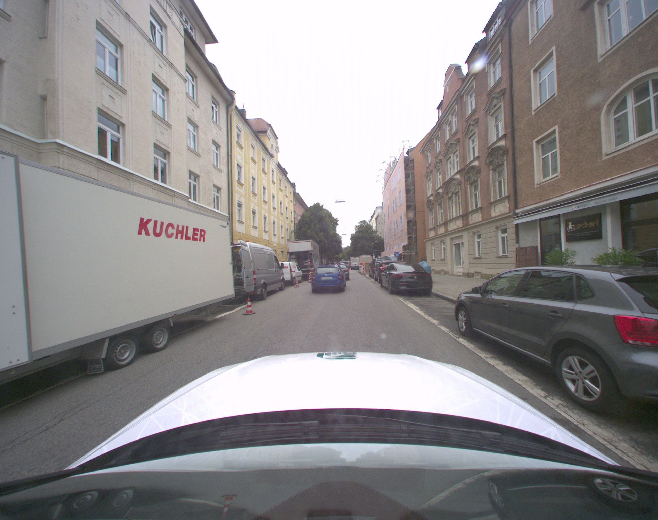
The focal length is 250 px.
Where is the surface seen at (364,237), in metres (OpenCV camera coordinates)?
(7.03, -4.92, 56.76)

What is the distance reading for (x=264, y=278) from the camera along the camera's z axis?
1118cm

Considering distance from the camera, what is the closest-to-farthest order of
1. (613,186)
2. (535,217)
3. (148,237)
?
(148,237)
(613,186)
(535,217)

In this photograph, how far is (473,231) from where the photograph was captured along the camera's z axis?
17519 mm

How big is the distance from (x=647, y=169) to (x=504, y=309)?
8136mm

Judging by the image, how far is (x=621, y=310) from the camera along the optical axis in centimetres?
230

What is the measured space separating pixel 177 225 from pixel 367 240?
177 feet

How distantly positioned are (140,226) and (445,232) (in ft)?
72.5

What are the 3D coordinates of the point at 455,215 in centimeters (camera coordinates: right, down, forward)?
(998, -345, 2011)

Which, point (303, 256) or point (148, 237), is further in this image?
point (303, 256)

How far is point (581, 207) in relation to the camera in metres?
9.08

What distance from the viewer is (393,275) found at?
37.4 ft

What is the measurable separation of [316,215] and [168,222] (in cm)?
4003

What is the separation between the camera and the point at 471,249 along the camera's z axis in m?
17.9

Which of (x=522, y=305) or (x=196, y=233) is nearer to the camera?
(x=522, y=305)

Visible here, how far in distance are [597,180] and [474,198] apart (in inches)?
351

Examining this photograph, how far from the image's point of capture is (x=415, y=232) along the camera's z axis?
3241cm

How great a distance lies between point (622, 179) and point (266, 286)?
1342 centimetres

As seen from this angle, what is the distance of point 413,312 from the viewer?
7.20 metres

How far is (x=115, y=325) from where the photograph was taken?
3.78 metres

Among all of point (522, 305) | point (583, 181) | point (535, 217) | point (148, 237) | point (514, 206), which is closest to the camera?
point (522, 305)

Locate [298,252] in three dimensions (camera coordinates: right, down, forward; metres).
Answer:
(-3.85, -0.62, 26.83)

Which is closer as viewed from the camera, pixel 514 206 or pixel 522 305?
pixel 522 305
